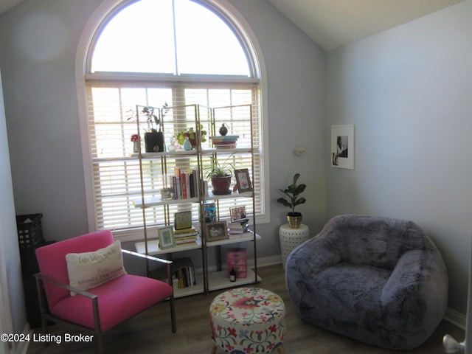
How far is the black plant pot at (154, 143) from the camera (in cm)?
314.8
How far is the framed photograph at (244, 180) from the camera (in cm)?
347.5
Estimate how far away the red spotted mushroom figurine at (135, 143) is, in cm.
315.0
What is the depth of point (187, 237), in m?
3.33
